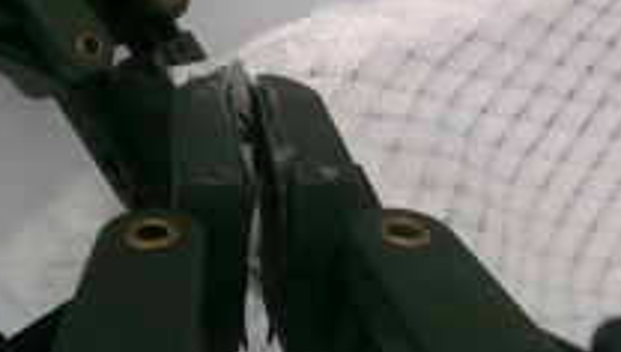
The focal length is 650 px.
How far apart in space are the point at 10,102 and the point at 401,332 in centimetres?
16.0

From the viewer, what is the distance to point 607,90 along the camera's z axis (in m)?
0.163

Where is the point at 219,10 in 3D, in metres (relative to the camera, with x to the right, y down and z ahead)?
(-0.027, -0.049, 0.187)

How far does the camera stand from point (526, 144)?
159 millimetres

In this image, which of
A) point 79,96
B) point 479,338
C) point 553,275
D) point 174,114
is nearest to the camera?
point 479,338

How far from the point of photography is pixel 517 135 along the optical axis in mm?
159

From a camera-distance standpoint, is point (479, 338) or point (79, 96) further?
point (79, 96)

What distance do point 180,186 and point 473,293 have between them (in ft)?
0.107

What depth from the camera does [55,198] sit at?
0.167 m

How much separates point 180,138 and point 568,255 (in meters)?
0.100

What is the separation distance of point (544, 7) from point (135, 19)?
0.103m

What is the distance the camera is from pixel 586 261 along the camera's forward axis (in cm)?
14.9

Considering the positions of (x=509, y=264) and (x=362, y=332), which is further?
(x=509, y=264)

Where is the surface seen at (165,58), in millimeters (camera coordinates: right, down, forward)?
(-29, -23, 125)

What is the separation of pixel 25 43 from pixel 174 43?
0.102ft

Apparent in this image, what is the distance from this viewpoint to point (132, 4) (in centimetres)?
12.5

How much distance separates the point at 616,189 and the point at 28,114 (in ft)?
0.496

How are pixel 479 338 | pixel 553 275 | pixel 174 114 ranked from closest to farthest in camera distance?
pixel 479 338, pixel 174 114, pixel 553 275

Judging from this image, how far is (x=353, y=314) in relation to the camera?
7.6 cm

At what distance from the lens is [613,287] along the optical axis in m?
0.145

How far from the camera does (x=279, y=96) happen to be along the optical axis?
0.304ft

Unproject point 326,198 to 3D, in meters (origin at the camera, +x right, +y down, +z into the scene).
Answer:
(0.002, 0.002, 0.076)

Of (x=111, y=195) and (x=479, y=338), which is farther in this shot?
(x=111, y=195)
